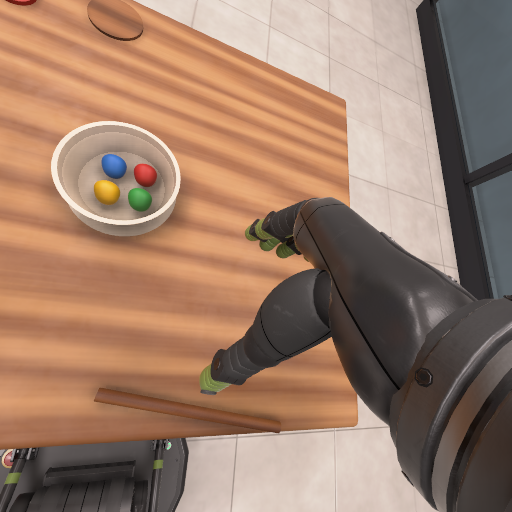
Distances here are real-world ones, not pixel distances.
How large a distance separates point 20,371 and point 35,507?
0.555 metres

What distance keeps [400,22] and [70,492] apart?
398.0cm

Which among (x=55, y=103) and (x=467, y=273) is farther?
(x=467, y=273)

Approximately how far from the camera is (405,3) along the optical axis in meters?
2.724

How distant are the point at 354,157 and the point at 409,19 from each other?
7.054ft

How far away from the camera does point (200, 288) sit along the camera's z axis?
40.9 cm

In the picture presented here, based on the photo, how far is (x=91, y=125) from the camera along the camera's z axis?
35.2 cm

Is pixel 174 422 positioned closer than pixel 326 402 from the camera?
Yes

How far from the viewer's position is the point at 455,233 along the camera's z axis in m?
1.999

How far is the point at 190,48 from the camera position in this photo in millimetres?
519

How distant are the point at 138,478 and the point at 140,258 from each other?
0.743m

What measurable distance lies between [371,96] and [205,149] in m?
2.185

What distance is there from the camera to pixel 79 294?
0.346 metres

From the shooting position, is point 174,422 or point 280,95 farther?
point 280,95

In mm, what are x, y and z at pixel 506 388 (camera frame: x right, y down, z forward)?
(47, 25, 48)

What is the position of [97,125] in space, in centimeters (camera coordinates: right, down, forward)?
(-21.8, -18.0, 35.5)

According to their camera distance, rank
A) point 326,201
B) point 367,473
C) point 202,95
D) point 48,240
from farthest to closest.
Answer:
point 367,473 > point 202,95 > point 48,240 > point 326,201

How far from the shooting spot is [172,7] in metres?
1.529

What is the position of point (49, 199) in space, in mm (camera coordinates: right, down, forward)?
(-289, -79, 360)

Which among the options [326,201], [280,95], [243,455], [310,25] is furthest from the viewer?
[310,25]

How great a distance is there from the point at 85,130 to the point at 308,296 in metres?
0.401

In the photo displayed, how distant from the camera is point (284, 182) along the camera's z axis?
525mm

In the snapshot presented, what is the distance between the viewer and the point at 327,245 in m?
0.105
